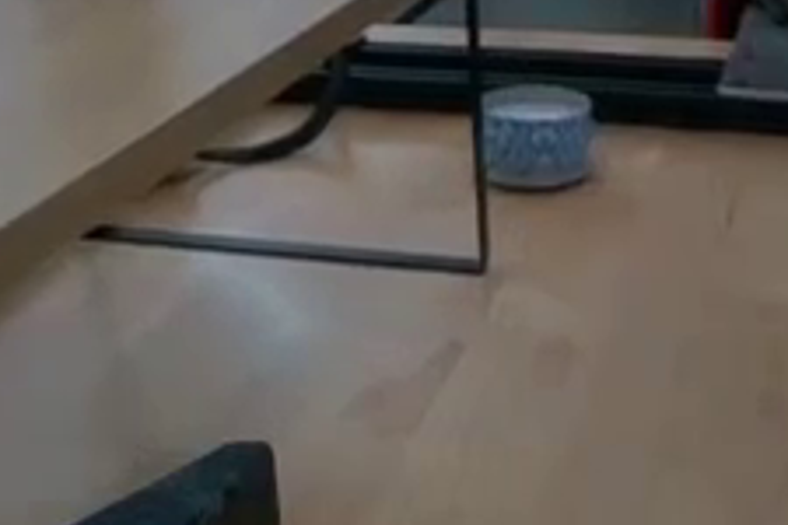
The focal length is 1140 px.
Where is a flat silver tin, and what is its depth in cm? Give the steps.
Position in the image: (534, 134)
Edge pixels: (485, 138), (593, 138)
Span in pixels = 593 - 485 = 108 px
Actual span ≈ 5.6 cm
Distance from the camera = focal length · actual span / span in pixels = 1140 · 5.6 / 108 = 59.1 cm
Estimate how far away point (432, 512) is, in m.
0.364
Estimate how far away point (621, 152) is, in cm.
63.7
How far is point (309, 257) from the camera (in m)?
0.530
